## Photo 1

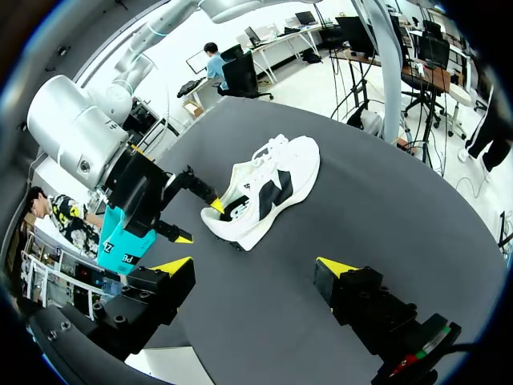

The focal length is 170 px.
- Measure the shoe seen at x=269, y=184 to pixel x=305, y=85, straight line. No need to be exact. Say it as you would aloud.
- two hundred fifty-six centimetres
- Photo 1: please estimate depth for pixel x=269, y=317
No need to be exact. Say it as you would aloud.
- twenty-five centimetres
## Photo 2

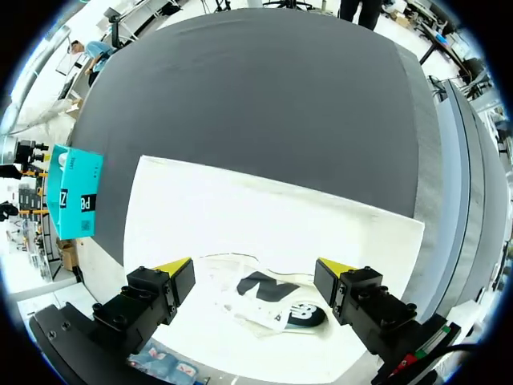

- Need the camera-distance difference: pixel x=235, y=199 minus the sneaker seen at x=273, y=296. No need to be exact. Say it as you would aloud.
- nine centimetres
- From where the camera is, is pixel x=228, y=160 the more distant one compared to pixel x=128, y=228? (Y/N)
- Y
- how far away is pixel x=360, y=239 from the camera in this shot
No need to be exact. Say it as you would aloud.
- twenty-six centimetres
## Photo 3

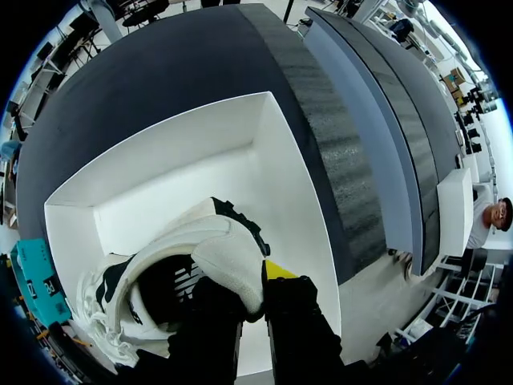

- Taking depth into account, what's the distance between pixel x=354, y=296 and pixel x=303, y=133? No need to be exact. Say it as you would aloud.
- one hundred fifty-three centimetres
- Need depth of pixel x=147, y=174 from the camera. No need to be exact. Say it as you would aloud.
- twenty-three centimetres
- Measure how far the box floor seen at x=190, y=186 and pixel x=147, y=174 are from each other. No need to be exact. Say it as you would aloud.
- eight centimetres
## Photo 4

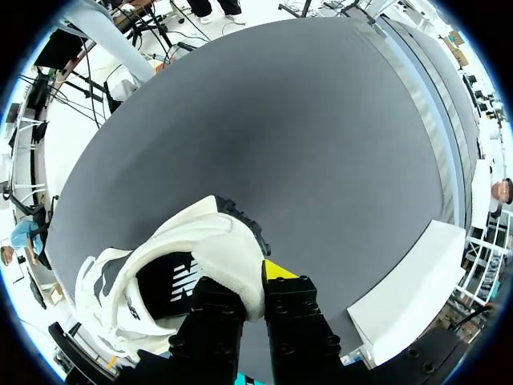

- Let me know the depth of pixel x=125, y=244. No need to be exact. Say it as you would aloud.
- twenty-seven centimetres
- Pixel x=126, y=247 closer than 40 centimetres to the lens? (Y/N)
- Y
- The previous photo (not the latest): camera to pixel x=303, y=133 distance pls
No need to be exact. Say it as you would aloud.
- thirty centimetres
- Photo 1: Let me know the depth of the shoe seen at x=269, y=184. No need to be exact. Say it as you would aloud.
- thirty centimetres
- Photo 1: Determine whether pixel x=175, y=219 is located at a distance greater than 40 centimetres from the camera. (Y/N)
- Y
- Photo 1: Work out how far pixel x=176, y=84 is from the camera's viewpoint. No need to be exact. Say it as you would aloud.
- two hundred thirty-two centimetres
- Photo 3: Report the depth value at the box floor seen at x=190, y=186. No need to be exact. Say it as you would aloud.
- twenty-six centimetres
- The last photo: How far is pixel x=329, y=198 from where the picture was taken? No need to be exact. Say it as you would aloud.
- twenty-seven centimetres
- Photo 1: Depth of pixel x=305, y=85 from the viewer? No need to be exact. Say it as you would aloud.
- two hundred nine centimetres
